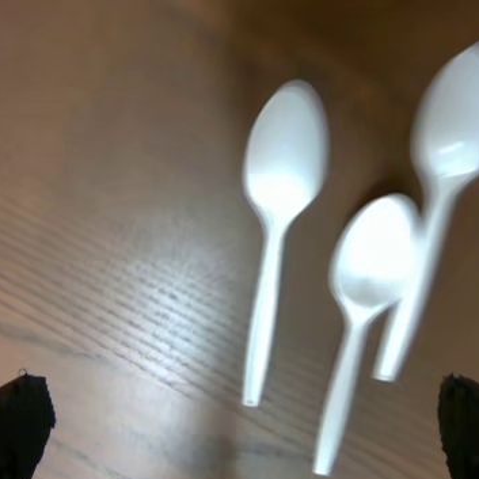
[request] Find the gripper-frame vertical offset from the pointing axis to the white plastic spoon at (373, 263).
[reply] 31 mm down
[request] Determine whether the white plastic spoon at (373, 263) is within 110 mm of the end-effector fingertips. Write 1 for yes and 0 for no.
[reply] 0
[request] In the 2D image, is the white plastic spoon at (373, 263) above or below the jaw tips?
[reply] above
